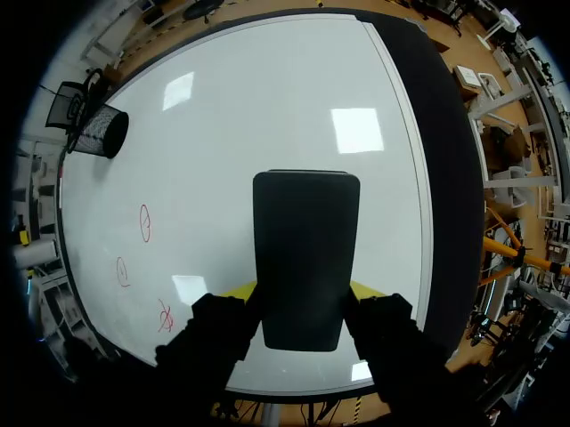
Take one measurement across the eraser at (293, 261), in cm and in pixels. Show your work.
Physical size ≈ 5.0 cm
Endpoints: (256, 261), (353, 261)
Size in the image = 353 - 256 = 97 px
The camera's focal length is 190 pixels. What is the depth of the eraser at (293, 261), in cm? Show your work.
Depth = focal length · physical size / size in the image = 190 · 5.0 / 97 = 9.8 cm
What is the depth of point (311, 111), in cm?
17.1
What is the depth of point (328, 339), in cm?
10.0
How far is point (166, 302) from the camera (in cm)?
19.2
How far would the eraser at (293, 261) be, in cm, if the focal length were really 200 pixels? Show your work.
Depth = focal length · physical size / size in the image = 200 · 5.0 / 97 = 10.3 cm
